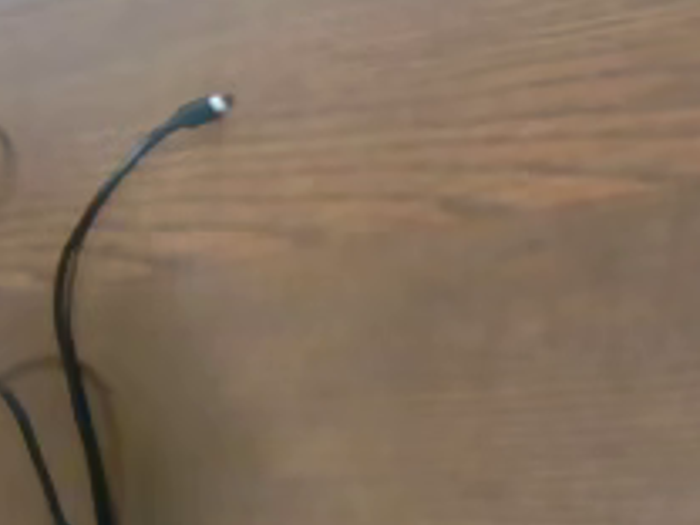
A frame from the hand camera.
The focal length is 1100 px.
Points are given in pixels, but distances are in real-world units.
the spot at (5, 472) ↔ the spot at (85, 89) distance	22 centimeters.
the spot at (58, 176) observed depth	66 centimeters.
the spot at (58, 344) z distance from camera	60 centimeters.
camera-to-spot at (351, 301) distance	49 centimeters.
